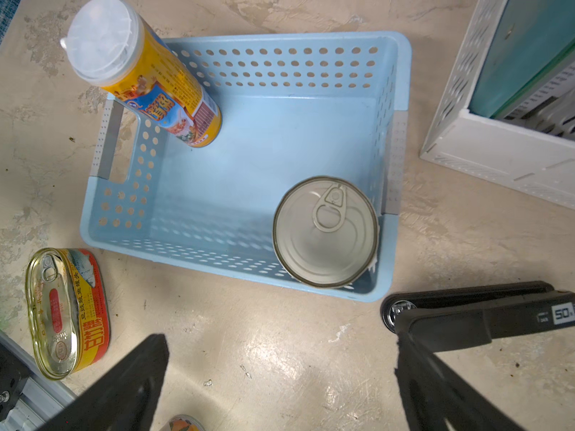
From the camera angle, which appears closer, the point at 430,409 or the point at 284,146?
the point at 430,409

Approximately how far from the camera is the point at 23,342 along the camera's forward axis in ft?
1.117

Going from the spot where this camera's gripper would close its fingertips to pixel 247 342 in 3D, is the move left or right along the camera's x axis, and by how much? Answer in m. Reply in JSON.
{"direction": "left", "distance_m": 0.045}

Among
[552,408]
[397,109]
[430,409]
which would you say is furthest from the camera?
[552,408]

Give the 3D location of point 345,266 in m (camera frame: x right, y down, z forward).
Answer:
(0.040, 0.033, 0.170)

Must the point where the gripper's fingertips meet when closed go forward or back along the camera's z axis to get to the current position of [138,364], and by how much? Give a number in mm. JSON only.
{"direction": "back", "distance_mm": 18}

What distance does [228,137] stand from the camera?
1.041 feet

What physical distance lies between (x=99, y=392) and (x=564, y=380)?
36.0cm

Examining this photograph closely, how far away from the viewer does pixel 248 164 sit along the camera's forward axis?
0.308 m

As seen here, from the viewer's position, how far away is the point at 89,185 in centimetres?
24.9

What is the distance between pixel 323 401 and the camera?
263mm

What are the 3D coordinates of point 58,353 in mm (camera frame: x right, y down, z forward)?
(-274, 155, 282)

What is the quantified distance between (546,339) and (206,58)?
0.431 meters

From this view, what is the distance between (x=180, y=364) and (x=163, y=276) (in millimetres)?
103

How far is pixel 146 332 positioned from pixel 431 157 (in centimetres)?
39.3

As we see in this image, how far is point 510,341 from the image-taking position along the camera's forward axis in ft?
0.788

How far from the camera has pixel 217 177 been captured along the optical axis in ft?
1.030

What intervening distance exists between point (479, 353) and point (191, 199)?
0.356m

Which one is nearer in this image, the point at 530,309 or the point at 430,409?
the point at 430,409

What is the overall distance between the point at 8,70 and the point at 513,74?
70.5 centimetres

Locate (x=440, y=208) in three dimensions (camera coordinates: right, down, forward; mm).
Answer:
(164, -7, 264)

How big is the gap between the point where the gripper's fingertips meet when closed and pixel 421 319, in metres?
0.156

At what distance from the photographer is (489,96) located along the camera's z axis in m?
0.171

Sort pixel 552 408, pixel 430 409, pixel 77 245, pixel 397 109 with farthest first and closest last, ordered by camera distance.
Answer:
pixel 77 245 → pixel 552 408 → pixel 397 109 → pixel 430 409

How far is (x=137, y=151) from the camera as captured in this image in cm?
29.2

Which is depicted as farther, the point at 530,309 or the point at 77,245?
the point at 77,245

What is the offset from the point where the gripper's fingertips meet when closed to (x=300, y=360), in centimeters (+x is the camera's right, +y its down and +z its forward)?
(1.6, 10.1, 17.7)
